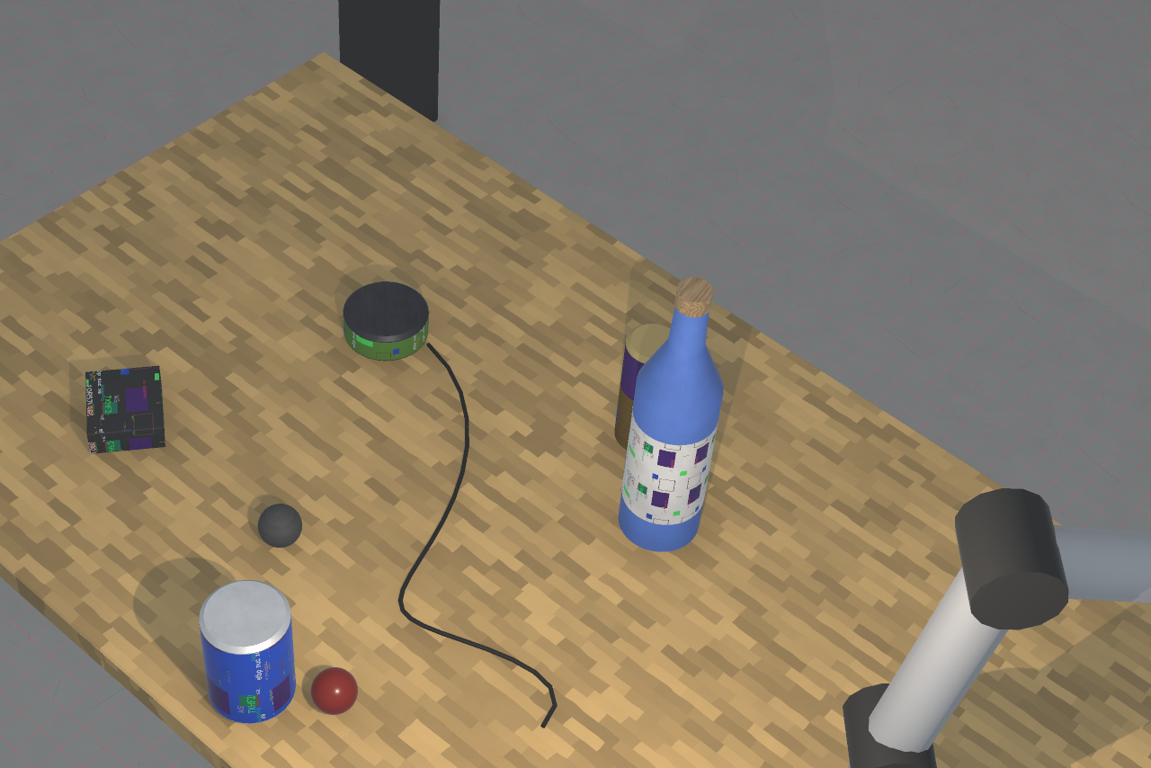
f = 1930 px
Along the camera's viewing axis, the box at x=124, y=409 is 5.9 feet out.
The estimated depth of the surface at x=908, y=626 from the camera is 5.7 feet.
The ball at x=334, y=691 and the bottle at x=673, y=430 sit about 1.2 feet from each other.
